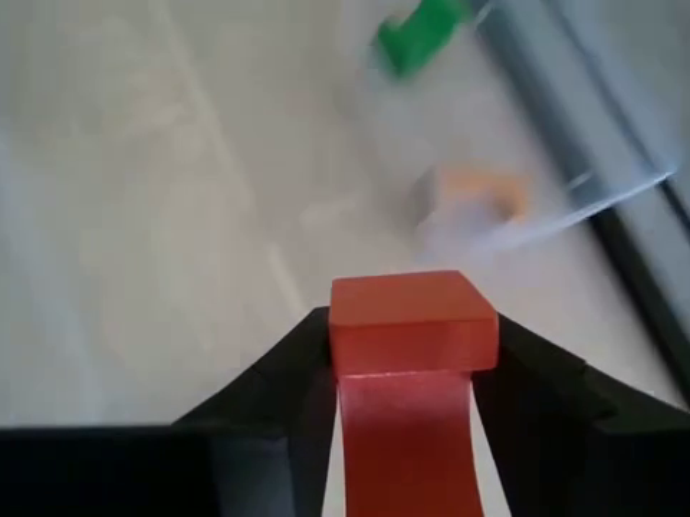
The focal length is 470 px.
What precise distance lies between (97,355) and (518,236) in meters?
0.263

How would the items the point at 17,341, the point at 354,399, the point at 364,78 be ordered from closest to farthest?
the point at 354,399, the point at 17,341, the point at 364,78

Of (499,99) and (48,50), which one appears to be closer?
(48,50)

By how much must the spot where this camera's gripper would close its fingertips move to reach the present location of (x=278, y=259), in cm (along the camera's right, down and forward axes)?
(-5.2, -1.8, 16.4)

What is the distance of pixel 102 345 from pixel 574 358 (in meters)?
0.229

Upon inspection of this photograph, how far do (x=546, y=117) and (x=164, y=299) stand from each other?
11.40 inches

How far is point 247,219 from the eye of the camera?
0.275m

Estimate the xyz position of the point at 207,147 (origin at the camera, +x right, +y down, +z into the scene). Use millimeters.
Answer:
(-82, -67, 280)

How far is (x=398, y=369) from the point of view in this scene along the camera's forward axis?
3.22 inches

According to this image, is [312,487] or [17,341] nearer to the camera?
[312,487]

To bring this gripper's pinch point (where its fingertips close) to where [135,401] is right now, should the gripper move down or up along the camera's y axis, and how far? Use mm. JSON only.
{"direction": "down", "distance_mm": 53}

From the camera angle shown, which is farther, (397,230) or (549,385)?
(397,230)

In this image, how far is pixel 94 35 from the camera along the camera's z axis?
0.923 feet

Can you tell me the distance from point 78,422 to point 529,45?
0.375 metres

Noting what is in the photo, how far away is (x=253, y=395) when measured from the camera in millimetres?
65

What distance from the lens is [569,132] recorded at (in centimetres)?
33.0

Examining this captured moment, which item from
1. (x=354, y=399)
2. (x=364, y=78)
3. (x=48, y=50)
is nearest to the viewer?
(x=354, y=399)

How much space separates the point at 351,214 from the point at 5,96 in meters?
0.205

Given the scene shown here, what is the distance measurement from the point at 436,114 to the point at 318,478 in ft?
0.955

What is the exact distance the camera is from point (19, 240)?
24.1 cm

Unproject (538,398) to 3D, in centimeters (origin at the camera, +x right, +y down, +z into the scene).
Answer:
(3.0, 2.2, 7.1)

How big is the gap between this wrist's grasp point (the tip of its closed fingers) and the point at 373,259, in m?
0.179

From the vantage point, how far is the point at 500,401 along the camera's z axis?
0.084 m

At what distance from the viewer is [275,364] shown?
0.075m

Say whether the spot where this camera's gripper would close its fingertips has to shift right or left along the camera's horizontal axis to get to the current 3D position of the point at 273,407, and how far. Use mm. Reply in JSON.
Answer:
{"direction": "left", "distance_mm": 22}

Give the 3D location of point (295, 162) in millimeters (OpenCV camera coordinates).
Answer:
(-31, -60, 292)

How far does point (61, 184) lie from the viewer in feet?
0.832
